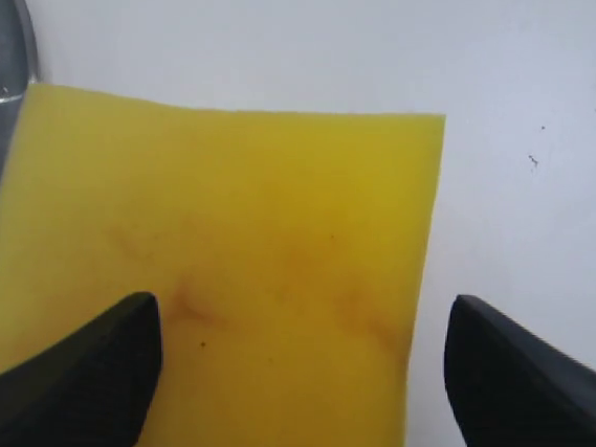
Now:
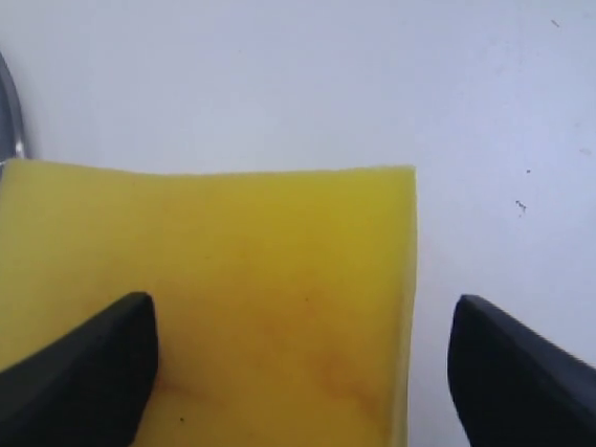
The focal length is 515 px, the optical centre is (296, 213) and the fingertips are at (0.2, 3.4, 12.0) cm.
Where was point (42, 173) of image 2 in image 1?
[64, 99]
